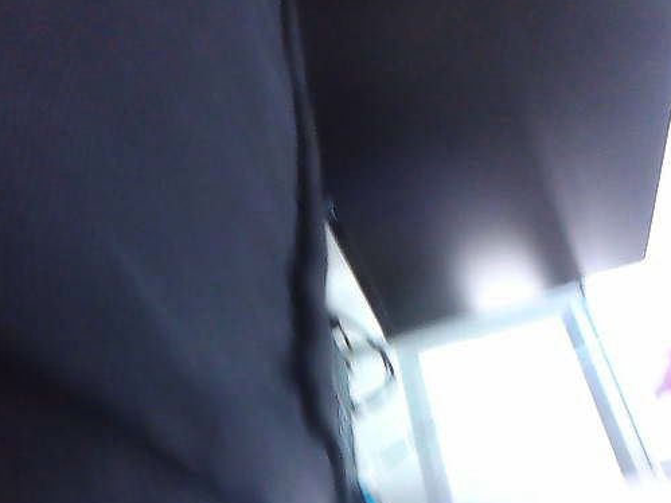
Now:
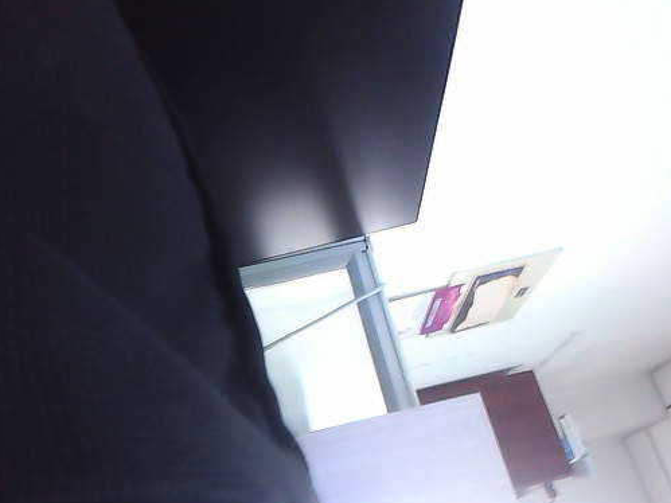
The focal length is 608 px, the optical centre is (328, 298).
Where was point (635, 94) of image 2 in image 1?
out of view
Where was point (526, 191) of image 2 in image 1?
out of view
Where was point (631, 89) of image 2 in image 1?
out of view
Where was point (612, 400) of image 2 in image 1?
out of view
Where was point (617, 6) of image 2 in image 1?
out of view
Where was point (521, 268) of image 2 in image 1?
out of view
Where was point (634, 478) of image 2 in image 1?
out of view
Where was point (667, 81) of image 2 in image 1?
out of view
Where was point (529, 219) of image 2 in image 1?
out of view
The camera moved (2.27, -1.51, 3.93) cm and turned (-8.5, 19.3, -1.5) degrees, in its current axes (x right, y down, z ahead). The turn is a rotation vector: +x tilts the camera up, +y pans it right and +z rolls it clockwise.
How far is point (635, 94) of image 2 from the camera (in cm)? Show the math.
In image 1: out of view, so can't triangulate
Depth ≈ 85.7 cm
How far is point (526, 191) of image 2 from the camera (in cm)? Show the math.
In image 1: out of view, so can't triangulate
Depth ≈ 104.1 cm
